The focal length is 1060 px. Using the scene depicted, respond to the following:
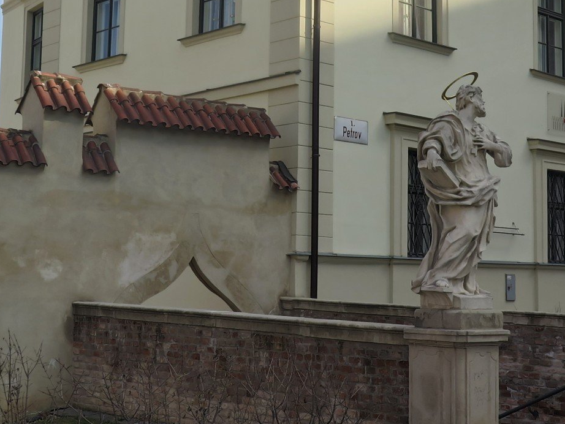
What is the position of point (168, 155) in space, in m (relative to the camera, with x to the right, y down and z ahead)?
(-1.61, -0.81, 15.04)

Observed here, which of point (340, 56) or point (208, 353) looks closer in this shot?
point (208, 353)

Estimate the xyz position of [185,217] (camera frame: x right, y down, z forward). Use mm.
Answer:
(-1389, 77, 15213)

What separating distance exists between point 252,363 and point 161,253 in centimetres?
421

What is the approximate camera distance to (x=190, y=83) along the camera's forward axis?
18687 millimetres

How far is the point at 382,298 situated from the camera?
1736 cm

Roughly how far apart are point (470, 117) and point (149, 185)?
21.1 feet

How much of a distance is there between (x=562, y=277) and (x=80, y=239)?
419 inches

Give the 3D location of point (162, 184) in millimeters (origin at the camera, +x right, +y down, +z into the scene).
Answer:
(-1697, -390, 14972)

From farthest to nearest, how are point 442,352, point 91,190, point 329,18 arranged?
point 329,18, point 91,190, point 442,352

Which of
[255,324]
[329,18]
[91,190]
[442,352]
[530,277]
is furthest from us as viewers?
[530,277]

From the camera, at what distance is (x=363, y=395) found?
9.84m

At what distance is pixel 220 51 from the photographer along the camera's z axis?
59.5 ft

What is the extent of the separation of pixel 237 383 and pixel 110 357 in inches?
101

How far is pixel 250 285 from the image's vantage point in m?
15.9

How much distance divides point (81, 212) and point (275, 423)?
556cm

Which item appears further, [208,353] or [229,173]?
[229,173]

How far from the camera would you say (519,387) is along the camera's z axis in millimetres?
12610

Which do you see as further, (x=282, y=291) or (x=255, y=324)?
(x=282, y=291)

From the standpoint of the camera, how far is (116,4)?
20.9m

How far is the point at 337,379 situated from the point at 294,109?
722cm

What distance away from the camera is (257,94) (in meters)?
17.3

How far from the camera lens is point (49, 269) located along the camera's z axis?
540 inches
